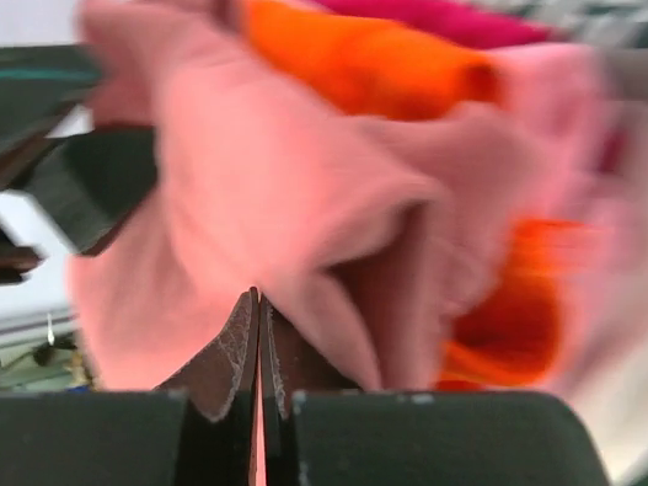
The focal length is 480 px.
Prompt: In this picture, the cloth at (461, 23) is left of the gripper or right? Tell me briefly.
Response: Going by the photo, right.

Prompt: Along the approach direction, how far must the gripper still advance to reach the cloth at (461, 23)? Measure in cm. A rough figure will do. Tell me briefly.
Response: Approximately 5 centimeters.

